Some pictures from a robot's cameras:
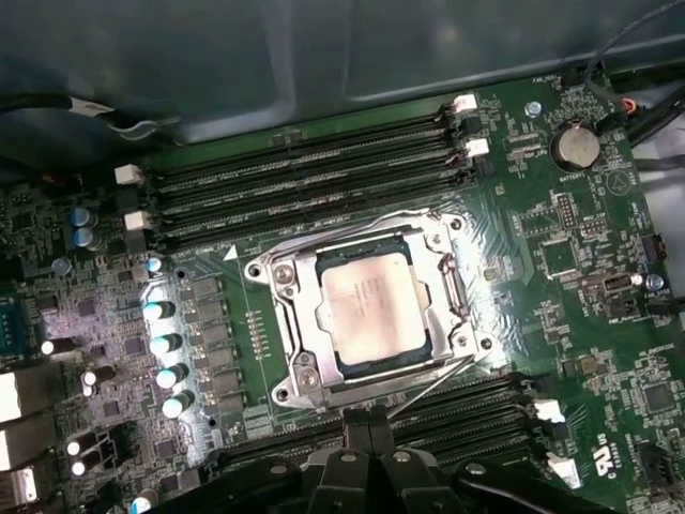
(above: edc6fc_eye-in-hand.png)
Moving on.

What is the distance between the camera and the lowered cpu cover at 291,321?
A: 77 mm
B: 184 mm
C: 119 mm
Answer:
B: 184 mm
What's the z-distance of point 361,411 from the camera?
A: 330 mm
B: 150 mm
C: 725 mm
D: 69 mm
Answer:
B: 150 mm
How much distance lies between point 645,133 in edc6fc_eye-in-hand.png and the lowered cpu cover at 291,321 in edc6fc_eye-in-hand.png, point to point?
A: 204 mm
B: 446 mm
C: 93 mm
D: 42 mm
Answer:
A: 204 mm
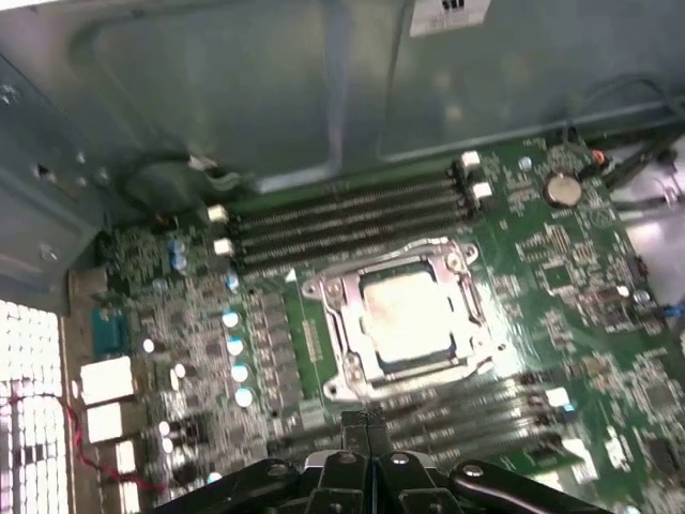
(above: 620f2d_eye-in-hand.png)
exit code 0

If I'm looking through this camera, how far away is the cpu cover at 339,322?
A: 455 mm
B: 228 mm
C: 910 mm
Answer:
B: 228 mm
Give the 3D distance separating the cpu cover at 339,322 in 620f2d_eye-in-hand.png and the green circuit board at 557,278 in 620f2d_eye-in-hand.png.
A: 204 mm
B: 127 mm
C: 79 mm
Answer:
B: 127 mm
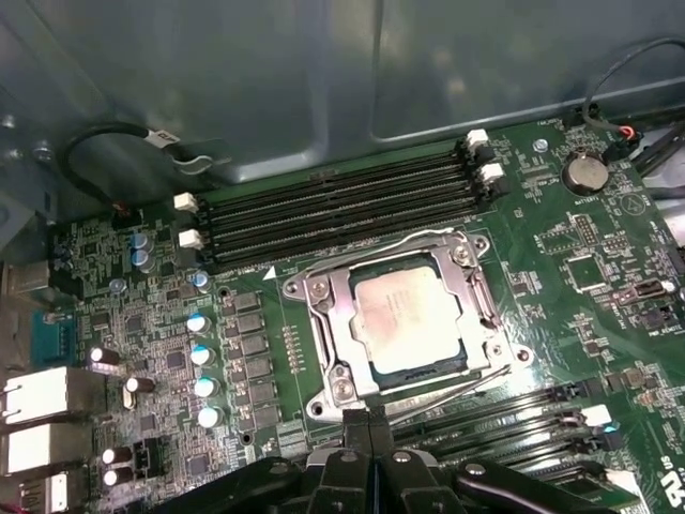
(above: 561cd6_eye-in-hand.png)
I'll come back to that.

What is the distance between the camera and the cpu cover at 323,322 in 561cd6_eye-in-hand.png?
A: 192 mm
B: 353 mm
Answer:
A: 192 mm
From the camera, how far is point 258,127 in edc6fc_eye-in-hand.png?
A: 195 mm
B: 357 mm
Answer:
A: 195 mm
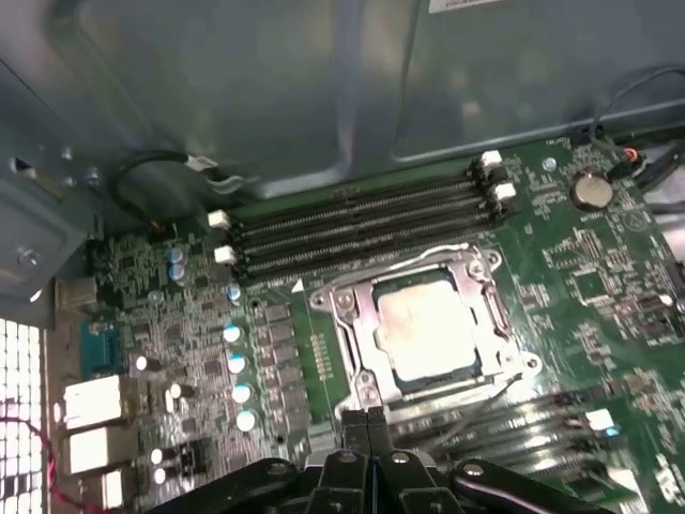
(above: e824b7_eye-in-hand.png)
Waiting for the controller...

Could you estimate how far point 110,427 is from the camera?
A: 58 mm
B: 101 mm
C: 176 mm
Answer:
C: 176 mm
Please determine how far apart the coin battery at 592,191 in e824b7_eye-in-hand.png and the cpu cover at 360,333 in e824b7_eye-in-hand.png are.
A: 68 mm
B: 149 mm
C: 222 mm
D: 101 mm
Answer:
B: 149 mm
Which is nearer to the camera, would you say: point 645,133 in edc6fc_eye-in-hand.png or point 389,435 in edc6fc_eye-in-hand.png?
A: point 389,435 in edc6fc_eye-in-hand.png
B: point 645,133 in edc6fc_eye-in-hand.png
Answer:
A: point 389,435 in edc6fc_eye-in-hand.png
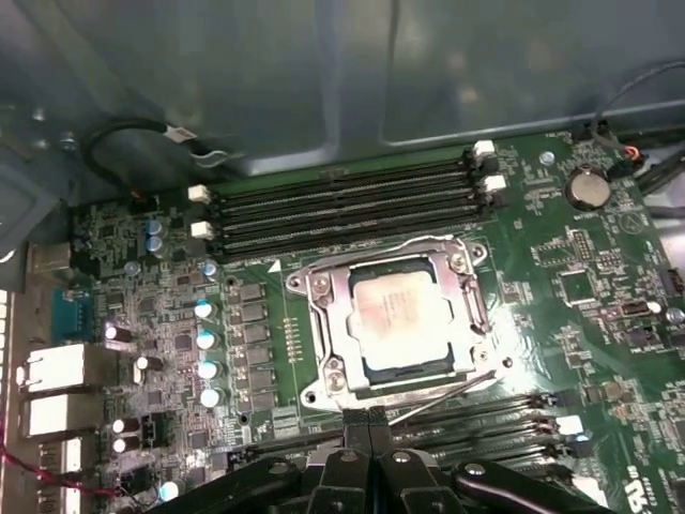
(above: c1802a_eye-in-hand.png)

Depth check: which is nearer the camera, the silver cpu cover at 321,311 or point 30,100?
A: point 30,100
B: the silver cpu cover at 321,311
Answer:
A: point 30,100
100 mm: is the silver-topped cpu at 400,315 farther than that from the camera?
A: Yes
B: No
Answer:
A: Yes
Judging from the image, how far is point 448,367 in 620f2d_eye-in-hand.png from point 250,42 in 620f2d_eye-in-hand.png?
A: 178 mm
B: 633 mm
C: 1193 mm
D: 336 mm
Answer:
A: 178 mm
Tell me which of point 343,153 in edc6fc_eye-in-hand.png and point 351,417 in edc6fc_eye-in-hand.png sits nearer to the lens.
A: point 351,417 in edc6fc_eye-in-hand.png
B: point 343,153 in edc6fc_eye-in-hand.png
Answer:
A: point 351,417 in edc6fc_eye-in-hand.png
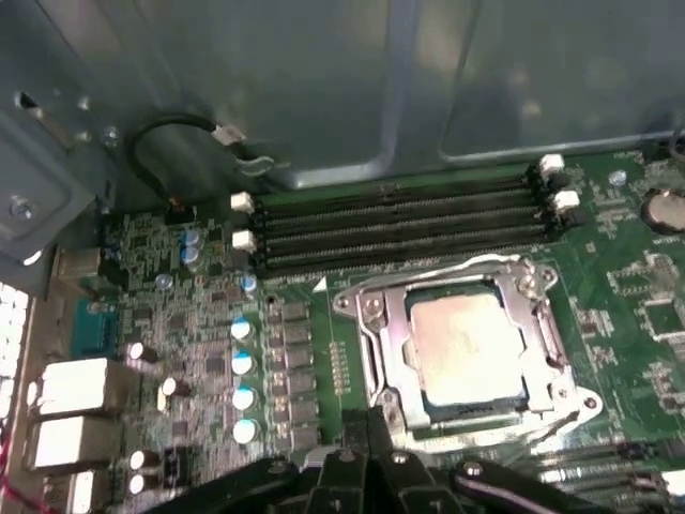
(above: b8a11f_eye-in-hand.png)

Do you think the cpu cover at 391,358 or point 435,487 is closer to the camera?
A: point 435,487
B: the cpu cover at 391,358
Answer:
A: point 435,487
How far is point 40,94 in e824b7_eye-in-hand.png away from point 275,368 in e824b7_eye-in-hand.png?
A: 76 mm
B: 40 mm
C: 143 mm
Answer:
C: 143 mm
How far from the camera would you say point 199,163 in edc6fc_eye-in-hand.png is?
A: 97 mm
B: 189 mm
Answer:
B: 189 mm
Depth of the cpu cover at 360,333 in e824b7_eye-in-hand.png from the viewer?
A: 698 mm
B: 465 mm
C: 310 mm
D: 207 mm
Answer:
D: 207 mm
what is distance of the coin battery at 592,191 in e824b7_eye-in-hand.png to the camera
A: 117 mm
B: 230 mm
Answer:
B: 230 mm
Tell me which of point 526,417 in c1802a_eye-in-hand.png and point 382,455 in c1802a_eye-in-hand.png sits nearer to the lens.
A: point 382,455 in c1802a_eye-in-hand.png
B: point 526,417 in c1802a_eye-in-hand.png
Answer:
A: point 382,455 in c1802a_eye-in-hand.png
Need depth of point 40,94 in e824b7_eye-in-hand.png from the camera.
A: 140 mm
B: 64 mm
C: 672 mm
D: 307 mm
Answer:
A: 140 mm
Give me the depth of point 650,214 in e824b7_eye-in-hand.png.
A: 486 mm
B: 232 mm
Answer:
B: 232 mm
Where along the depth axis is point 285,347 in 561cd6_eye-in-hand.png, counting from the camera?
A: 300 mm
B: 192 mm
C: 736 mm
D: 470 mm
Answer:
B: 192 mm
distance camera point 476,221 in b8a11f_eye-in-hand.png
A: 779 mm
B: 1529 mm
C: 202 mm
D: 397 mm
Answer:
C: 202 mm
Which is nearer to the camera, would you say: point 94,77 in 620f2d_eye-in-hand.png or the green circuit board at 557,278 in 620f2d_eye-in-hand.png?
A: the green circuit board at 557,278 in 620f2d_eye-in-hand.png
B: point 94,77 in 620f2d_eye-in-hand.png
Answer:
B: point 94,77 in 620f2d_eye-in-hand.png
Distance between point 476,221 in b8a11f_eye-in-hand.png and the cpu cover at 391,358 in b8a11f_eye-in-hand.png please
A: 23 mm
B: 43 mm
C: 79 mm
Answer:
C: 79 mm
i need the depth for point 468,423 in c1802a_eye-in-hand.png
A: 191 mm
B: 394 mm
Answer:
A: 191 mm
